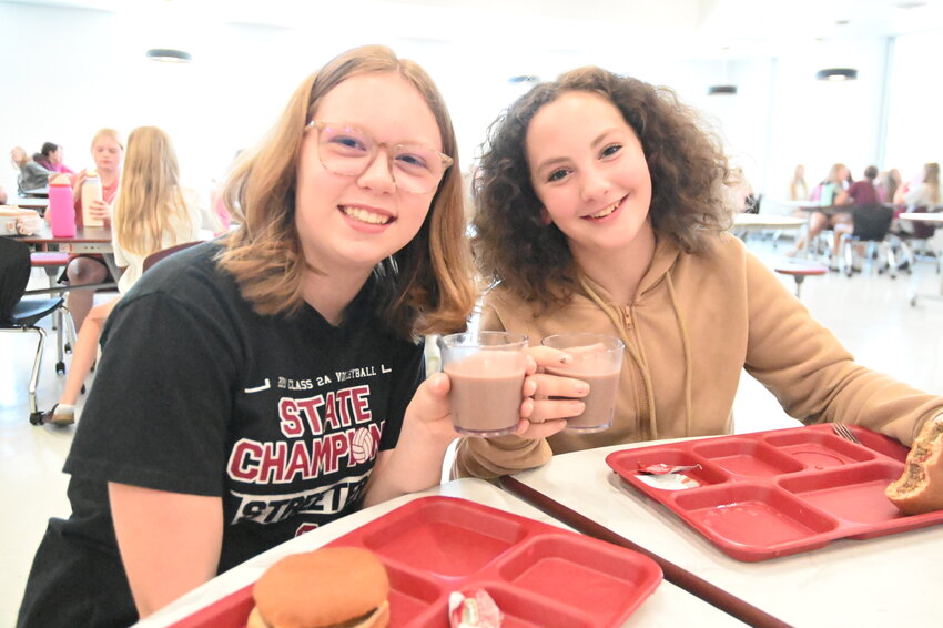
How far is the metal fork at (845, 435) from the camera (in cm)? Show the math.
Edge pixels: (832, 426), (861, 442)
Real size ~ 7.4 cm
Size in the image = sqrt((861 - 832)**2 + (442 - 426)**2) = 33 px
Focal length ~ 680 px
Depth = focal length * real size / size in the image = 680 * 7.4 / 33 = 152.5 cm
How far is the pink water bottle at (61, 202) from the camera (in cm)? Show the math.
Edge pixels: (59, 174), (61, 237)
Real size ~ 38.5 cm
Size in the image = sqrt((61 - 59)**2 + (237 - 174)**2) = 63 px
Depth = focal length * real size / size in the image = 680 * 38.5 / 63 = 415.6 cm
